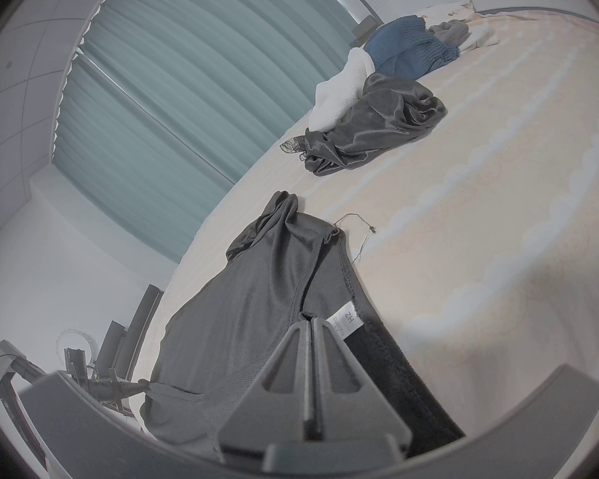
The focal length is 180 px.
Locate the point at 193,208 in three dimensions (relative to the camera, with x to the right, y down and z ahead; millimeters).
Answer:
(-1151, -317, 1797)

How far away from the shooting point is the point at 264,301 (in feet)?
0.637

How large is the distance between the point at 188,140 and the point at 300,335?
1.838 meters

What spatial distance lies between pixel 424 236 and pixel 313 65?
1.633 m

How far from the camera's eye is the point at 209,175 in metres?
1.574

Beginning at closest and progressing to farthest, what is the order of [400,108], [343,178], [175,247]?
1. [400,108]
2. [343,178]
3. [175,247]

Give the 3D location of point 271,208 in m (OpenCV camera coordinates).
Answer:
(-0.046, -0.050, 0.291)

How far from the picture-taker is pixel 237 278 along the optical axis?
275mm

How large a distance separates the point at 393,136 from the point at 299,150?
0.180 metres

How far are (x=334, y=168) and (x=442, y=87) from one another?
217 mm

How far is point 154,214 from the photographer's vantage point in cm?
178.2

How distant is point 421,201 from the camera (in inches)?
4.91

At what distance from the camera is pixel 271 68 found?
1040mm

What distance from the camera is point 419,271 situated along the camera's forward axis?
0.332 ft

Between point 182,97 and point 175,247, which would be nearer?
point 182,97

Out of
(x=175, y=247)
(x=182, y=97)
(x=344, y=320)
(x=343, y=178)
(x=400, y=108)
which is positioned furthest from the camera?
(x=175, y=247)

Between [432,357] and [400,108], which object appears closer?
[432,357]

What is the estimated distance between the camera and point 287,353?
0.068 metres

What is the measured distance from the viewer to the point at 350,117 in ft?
0.681

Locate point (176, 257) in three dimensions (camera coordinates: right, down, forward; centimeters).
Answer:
(-171.1, 26.2, 227.1)

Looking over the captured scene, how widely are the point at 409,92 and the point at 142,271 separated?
279.5 cm

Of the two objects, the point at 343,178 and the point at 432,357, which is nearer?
the point at 432,357

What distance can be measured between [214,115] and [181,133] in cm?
35.0
